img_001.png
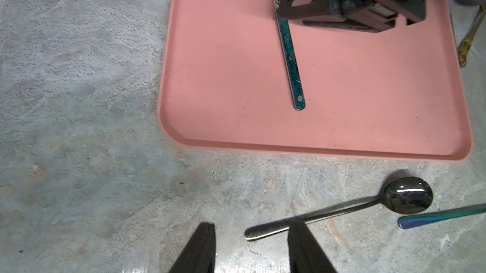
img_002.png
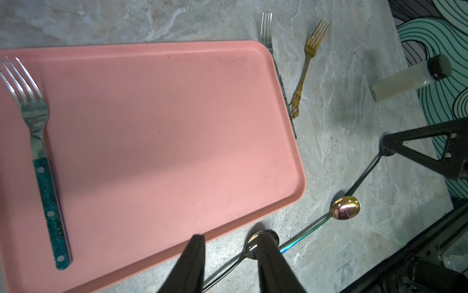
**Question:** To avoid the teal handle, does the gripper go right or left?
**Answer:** right

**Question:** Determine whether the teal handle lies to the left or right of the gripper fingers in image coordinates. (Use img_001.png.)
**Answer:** right

